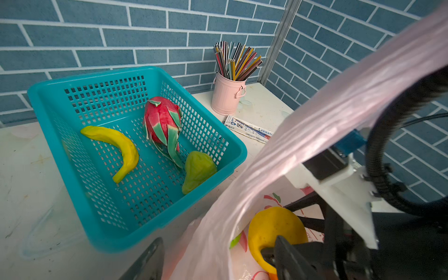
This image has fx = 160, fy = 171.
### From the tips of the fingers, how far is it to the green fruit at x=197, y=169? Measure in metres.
0.208 metres

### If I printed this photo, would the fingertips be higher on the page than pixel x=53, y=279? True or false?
true

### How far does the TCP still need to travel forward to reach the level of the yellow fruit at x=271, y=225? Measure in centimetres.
7.0 centimetres

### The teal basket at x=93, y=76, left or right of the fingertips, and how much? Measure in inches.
10.4 inches left

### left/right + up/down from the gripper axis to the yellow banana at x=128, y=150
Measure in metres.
0.185 metres left and 0.056 metres down

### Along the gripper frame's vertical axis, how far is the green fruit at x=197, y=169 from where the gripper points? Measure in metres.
0.073 metres down

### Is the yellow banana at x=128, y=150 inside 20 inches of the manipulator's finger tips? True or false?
true

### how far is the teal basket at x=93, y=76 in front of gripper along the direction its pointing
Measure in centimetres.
31.5 centimetres

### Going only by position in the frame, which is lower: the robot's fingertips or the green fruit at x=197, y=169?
the robot's fingertips

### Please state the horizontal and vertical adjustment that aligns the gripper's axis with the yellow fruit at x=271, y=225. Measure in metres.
0.066 metres right and 0.069 metres down

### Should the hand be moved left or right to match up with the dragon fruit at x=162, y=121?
left

